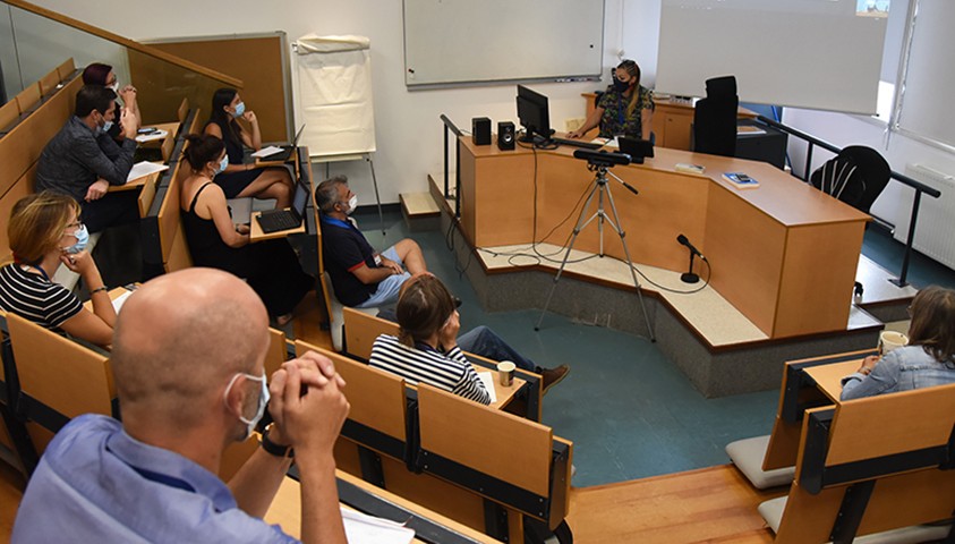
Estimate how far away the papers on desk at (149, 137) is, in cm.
567.6
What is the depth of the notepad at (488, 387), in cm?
330.1
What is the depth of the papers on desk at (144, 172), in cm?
501.6
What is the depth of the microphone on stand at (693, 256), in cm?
532.4
